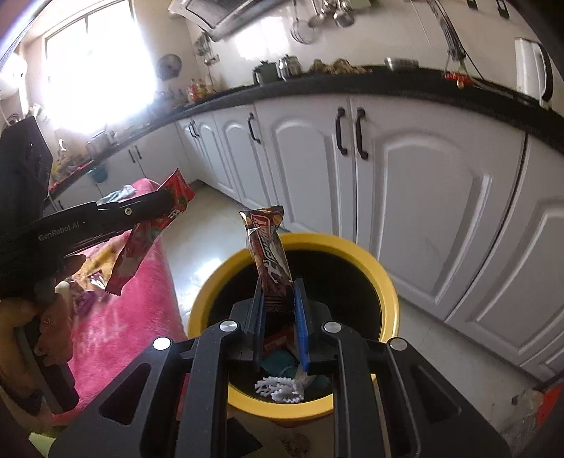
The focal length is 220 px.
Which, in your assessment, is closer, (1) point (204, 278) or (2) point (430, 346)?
(2) point (430, 346)

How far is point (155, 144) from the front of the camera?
1.47 m

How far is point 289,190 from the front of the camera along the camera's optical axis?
2.704ft

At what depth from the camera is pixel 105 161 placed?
1220 millimetres

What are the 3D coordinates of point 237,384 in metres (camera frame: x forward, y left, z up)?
(0.208, 0.051, -0.183)

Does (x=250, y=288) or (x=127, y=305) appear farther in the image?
(x=250, y=288)

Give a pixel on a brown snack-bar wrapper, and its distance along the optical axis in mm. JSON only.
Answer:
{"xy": [268, 254], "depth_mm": 128}

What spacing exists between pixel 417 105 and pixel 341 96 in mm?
186

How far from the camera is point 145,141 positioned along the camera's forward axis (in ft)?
4.58

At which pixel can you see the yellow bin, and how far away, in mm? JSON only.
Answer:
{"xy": [388, 292], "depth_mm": 231}

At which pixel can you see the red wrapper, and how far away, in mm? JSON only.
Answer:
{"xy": [141, 243], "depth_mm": 138}

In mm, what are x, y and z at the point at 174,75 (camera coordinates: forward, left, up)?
(1624, 1115, 1655)

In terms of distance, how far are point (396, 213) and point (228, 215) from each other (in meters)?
1.14

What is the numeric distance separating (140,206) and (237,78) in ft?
6.09

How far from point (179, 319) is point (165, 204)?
0.601 ft

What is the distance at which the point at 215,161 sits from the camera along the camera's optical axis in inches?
50.73

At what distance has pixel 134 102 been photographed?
1.51 metres

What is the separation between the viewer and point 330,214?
0.71 metres

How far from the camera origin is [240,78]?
1425 mm

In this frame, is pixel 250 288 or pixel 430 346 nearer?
pixel 250 288
